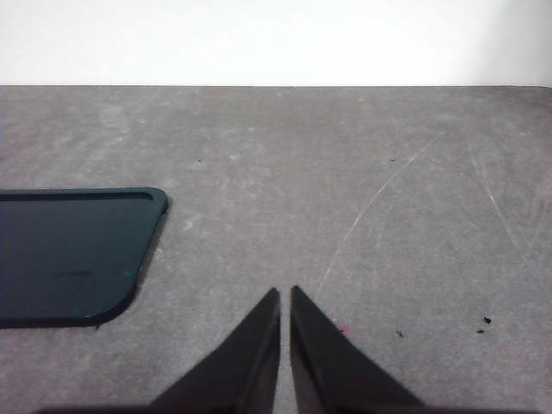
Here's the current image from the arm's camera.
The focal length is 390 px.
Estimate the distance between the camera and pixel x=466, y=298. Answer in a sentence.
=> Measured from the camera, pixel x=466, y=298 is 27.5 cm away.
Which has more distance from the camera: pixel x=74, y=49 or pixel x=342, y=241? Answer in a sentence.
=> Between pixel x=342, y=241 and pixel x=74, y=49, the more distant from the lens is pixel x=74, y=49.
Estimate depth: pixel x=118, y=262. Answer in a sentence.
=> The range from the camera to pixel x=118, y=262 is 30.2 cm.
Which of the two, pixel x=144, y=340 or pixel x=367, y=65, is further from the camera? Answer in a sentence.
=> Seen from the camera, of pixel x=144, y=340 and pixel x=367, y=65 the further one is pixel x=367, y=65.
